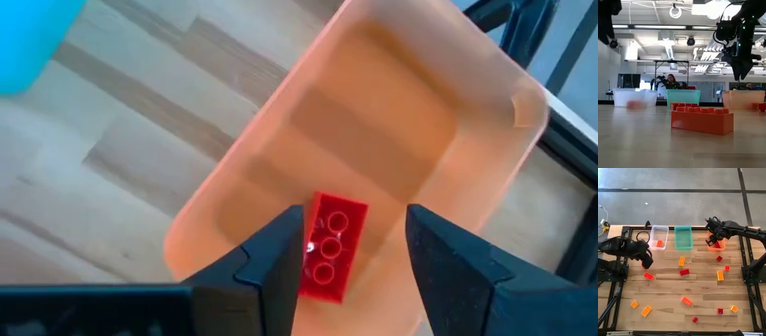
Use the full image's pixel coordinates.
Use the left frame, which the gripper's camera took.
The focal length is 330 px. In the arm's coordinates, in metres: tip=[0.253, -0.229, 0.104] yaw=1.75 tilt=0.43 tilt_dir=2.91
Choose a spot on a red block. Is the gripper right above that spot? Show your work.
Red block: at (330, 244)
Going straight down, the gripper lands at: (320, 197)
Gap right in the image ≈ 0.007 m
Gap up in the image ≈ -0.029 m
Image right, in the arm's axes = (cos(yaw), sin(yaw)) = (cos(1.75), sin(1.75)) = (-0.178, 0.984)
Image up, in the arm's axes = (-sin(yaw), cos(yaw)) = (-0.984, -0.178)
Move = gap right · image right + gap up · image up = 0.007 · (-0.178, 0.984) + (-0.029) · (-0.984, -0.178) = (0.027, 0.012) m
Target = tip + move = (0.253, -0.229) + (0.027, 0.012) = (0.280, -0.217) m
Distance to move = √(0.027² + 0.012²) = 0.030 m
Lined up (within 0.02 m)? 0.030 ≥ 0.02, so no
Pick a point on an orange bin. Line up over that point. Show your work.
Orange bin: at (404, 110)
Going straight down, the gripper lands at: (320, 197)
Gap right in the image ≈ 0.063 m
Gap up in the image ≈ 0.059 m
Image right, in the arm's axes = (cos(yaw), sin(yaw)) = (cos(1.75), sin(1.75)) = (-0.178, 0.984)
Image up, in the arm's axes = (-sin(yaw), cos(yaw)) = (-0.984, -0.178)
Move = gap right · image right + gap up · image up = 0.063 · (-0.178, 0.984) + 0.059 · (-0.984, -0.178) = (-0.069, 0.051) m
Target = tip + move = (0.253, -0.229) + (-0.069, 0.051) = (0.184, -0.178) m
Distance to move = √((-0.069)² + 0.051²) = 0.086 m
Lined up to begin with (within 0.02 m)? 0.086 ≥ 0.02, so no
